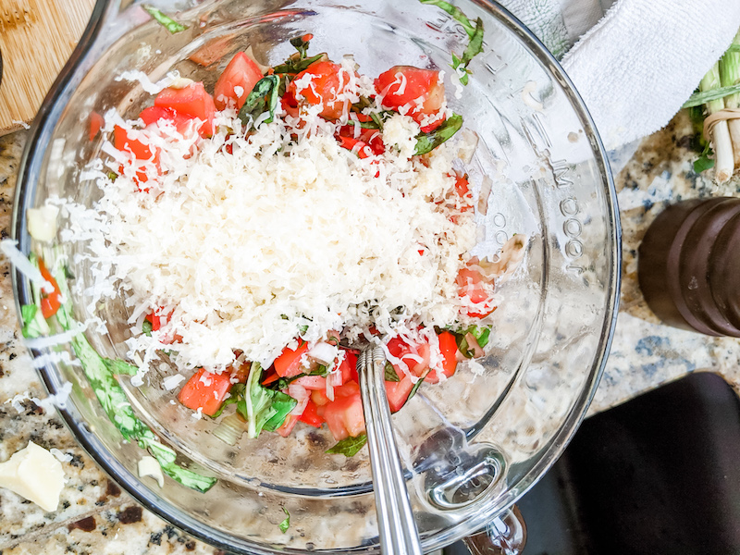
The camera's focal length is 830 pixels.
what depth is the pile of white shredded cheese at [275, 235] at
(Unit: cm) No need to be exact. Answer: Its depth is about 26 cm.
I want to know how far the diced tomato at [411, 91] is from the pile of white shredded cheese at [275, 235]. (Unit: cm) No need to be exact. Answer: ~7 cm
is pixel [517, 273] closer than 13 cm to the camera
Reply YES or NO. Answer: NO
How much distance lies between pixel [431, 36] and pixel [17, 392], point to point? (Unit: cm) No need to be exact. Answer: roughly 20 cm
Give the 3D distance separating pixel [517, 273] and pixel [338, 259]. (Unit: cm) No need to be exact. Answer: The distance is about 7 cm.
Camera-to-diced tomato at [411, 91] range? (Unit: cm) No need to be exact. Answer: Depth: 28 cm.
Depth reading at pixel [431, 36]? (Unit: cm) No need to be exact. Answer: Approximately 29 cm.
